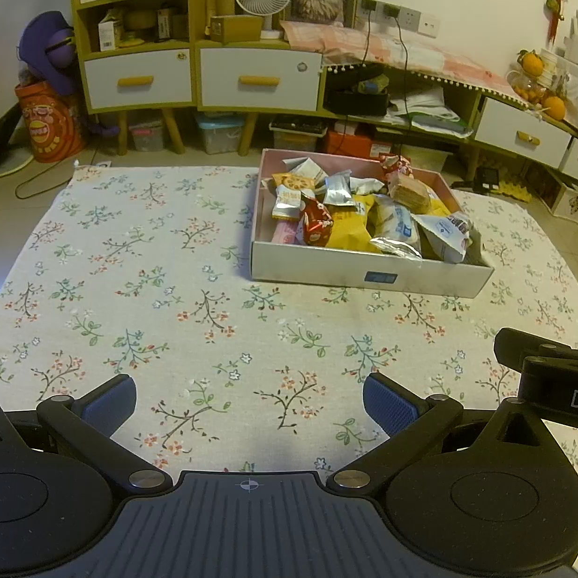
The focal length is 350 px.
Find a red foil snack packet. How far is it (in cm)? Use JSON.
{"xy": [316, 225], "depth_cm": 30.8}
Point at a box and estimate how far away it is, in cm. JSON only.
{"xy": [227, 28], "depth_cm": 80.4}
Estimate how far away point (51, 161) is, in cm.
117.6
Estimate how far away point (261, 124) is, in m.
1.134
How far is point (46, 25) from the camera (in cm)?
77.7
